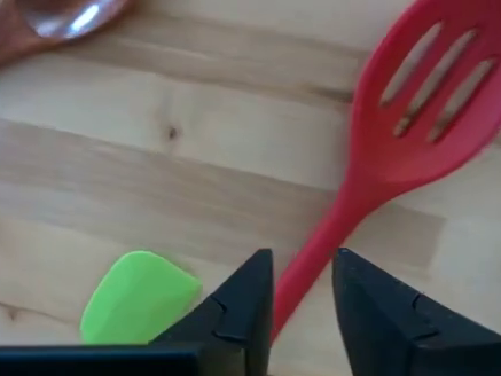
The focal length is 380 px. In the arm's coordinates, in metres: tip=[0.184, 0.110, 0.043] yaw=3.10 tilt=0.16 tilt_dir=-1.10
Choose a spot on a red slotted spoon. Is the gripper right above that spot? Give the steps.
Red slotted spoon: pixel (448, 79)
Spot straight below the gripper: (308, 218)
Offset right in the image ~ 0.056 m
Offset up in the image ~ 0.058 m
Image right, in the arm's axes = (cos(yaw), sin(yaw)) = (cos(3.10), sin(3.10)) = (-0.999, 0.042)
Image up, in the arm's axes = (-sin(yaw), cos(yaw)) = (-0.042, -0.999)
Move = offset right * image right + offset up * image up = 0.056 * (-0.999, 0.042) + 0.058 * (-0.042, -0.999) = (-0.058, -0.056) m
Goal = tip + move = (0.184, 0.110) + (-0.058, -0.056) = (0.126, 0.054) m
Length of the move = sqrt((-0.058)**2 + (-0.056)**2) = 0.081 m
Lined up (within 0.02 m)? 0.081 >= 0.02, so no
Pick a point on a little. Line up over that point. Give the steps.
Little: pixel (295, 287)
Spot straight below the gripper: (308, 218)
Offset right in the image ~ -0.006 m
Offset up in the image ~ -0.031 m
Image right, in the arm's axes = (cos(yaw), sin(yaw)) = (cos(3.10), sin(3.10)) = (-0.999, 0.042)
Image up, in the arm's axes = (-sin(yaw), cos(yaw)) = (-0.042, -0.999)
Move = offset right * image right + offset up * image up = -0.006 * (-0.999, 0.042) + (-0.031) * (-0.042, -0.999) = (0.007, 0.031) m
Goal = tip + move = (0.184, 0.110) + (0.007, 0.031) = (0.191, 0.141) m
Length of the move = sqrt(0.007**2 + 0.031**2) = 0.032 m
Lined up before moving (within 0.02 m)? 0.032 >= 0.02, so no
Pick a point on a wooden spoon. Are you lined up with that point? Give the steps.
Wooden spoon: pixel (24, 28)
Spot straight below the gripper: (308, 218)
Offset right in the image ~ -0.119 m
Offset up in the image ~ 0.079 m
Image right, in the arm's axes = (cos(yaw), sin(yaw)) = (cos(3.10), sin(3.10)) = (-0.999, 0.042)
Image up, in the arm's axes = (-sin(yaw), cos(yaw)) = (-0.042, -0.999)
Move = offset right * image right + offset up * image up = -0.119 * (-0.999, 0.042) + 0.079 * (-0.042, -0.999) = (0.116, -0.084) m
Goal = tip + move = (0.184, 0.110) + (0.116, -0.084) = (0.300, 0.026) m
Length of the move = sqrt(0.116**2 + (-0.084)**2) = 0.143 m
Lined up (within 0.02 m)? 0.143 >= 0.02, so no
